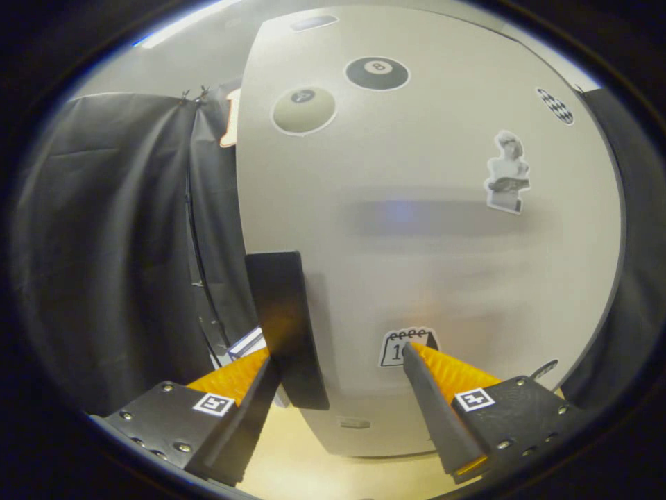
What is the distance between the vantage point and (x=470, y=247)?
107 millimetres

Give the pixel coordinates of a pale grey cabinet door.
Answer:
[424,229]

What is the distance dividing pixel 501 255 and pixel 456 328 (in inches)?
2.29

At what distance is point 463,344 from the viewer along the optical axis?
0.387 ft

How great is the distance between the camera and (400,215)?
0.108 metres

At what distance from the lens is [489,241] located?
10.5 cm

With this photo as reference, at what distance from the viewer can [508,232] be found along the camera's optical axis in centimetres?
10.2

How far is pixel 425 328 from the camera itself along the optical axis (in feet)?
0.387

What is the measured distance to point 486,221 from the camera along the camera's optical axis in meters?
0.103

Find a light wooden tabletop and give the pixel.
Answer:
(306,465)

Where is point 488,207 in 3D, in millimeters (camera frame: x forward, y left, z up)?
(101, -84, 28)

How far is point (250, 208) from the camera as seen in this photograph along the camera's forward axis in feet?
0.391

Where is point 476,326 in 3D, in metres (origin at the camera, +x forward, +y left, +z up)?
(0.115, -0.090, -0.054)

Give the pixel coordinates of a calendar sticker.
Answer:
[394,351]

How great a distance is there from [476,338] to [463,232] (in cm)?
8.2
